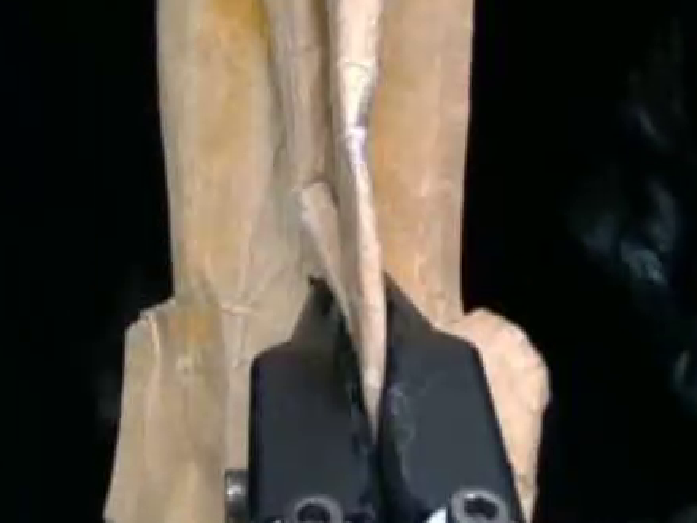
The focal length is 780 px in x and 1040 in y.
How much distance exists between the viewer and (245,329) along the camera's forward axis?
0.473ft

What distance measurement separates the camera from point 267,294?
5.61 inches

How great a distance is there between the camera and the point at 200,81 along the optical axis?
0.149 m

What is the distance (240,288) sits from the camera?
146mm

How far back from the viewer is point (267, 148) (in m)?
0.144

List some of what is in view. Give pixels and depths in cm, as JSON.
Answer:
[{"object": "brown paper bag", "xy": [304, 77], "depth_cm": 13.1}]
